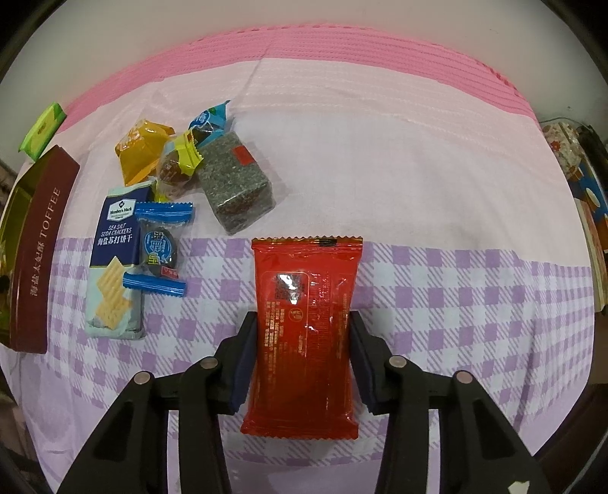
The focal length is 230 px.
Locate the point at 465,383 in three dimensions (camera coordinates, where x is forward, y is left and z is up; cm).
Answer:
(6.3, -6.1, -4.7)

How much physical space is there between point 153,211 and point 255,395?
0.437 ft

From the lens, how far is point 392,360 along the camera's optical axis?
0.262ft

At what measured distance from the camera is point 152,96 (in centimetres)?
19.5

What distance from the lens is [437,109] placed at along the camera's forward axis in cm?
19.8

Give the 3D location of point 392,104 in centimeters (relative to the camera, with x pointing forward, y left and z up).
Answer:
(19.5, -9.4, 16.0)

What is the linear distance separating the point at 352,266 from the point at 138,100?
32.2 cm

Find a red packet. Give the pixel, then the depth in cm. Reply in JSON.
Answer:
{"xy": [304, 334], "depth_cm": 11.1}

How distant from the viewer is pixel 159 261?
0.132 m

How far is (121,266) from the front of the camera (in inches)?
4.99

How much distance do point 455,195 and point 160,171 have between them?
9.34 inches

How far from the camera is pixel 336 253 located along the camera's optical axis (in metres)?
0.123

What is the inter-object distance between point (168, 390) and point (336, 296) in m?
0.089

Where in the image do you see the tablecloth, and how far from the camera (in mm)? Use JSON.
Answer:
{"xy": [418, 171], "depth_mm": 169}

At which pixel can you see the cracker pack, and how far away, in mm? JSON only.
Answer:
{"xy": [114, 266], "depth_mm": 126}

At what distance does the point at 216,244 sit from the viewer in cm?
14.7

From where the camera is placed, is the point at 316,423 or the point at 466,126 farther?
the point at 466,126

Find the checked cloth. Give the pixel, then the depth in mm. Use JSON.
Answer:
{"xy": [456, 296], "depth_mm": 139}

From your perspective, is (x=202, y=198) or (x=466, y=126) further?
(x=466, y=126)

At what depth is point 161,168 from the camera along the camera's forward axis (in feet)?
0.482

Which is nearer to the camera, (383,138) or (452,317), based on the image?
(452,317)
